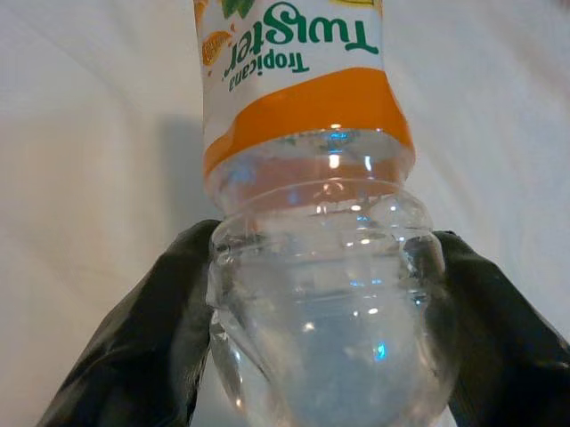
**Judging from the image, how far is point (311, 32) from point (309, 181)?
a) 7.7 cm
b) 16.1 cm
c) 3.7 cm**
c

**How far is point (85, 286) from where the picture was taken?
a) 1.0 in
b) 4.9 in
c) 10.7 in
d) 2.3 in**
b

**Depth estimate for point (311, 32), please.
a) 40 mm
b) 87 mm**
b

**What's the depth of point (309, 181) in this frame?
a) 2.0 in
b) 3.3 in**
b

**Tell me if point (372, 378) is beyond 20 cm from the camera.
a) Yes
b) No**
b

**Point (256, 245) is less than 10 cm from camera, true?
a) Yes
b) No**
a

